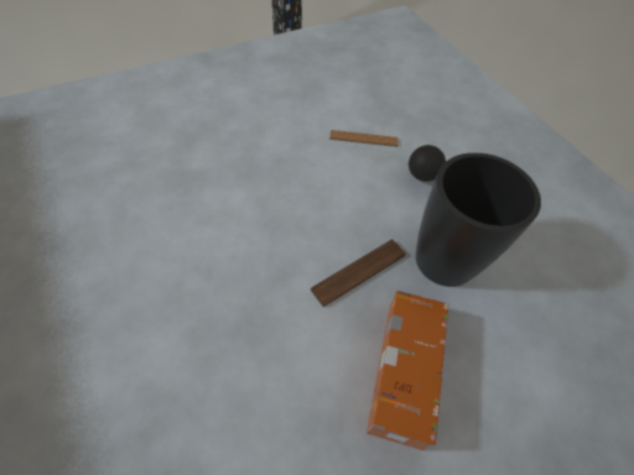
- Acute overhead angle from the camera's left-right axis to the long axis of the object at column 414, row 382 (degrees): 75
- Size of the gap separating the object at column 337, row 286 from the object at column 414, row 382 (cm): 3.2
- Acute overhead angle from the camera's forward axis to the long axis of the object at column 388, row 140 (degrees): 87
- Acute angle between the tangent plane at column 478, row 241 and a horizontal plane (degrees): 88
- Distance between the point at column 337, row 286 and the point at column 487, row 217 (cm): 14.9
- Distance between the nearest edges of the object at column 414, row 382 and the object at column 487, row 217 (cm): 2.9
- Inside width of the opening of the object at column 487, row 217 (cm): 6.9
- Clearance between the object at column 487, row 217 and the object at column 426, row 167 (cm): 5.7
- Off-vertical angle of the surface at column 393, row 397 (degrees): 90
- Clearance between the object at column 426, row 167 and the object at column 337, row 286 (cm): 8.2
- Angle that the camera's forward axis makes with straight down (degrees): 34
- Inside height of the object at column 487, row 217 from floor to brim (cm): 10.0
